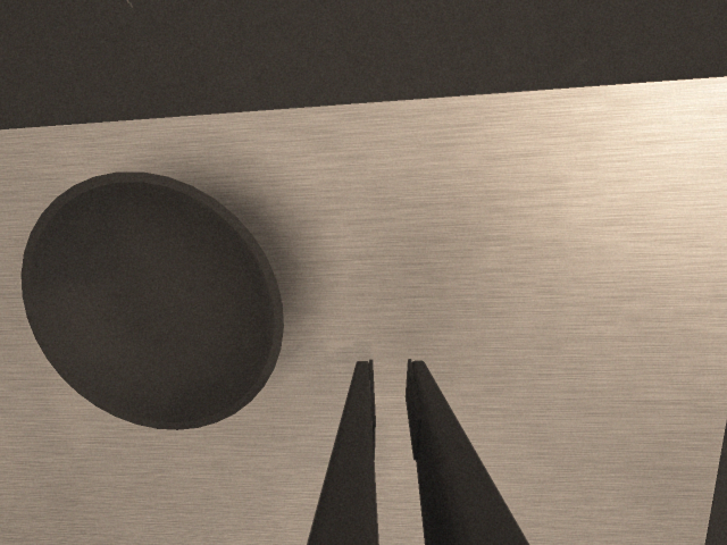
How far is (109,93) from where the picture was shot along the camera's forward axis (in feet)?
0.492

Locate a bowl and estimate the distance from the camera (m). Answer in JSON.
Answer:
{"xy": [152, 300], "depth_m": 0.163}

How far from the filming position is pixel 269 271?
5.41 inches

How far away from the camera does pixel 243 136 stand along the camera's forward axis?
0.485ft

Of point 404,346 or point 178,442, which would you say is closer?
point 404,346

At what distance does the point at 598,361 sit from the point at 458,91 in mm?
101

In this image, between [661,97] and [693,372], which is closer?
[661,97]

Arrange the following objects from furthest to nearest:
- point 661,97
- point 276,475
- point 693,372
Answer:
point 276,475
point 693,372
point 661,97

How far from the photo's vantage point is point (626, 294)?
0.149 m

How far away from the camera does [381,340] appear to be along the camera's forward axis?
162 millimetres

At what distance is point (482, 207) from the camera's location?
0.479 ft

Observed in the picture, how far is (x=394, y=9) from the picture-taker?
0.135 m

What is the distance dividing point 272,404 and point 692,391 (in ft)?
0.488

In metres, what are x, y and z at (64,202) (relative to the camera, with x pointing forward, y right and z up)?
(0.138, -0.091, 0.021)

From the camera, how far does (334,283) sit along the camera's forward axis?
158mm

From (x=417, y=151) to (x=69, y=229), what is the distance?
0.376ft

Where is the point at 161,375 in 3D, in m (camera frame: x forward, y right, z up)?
(0.167, -0.074, -0.038)

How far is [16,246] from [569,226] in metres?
0.194
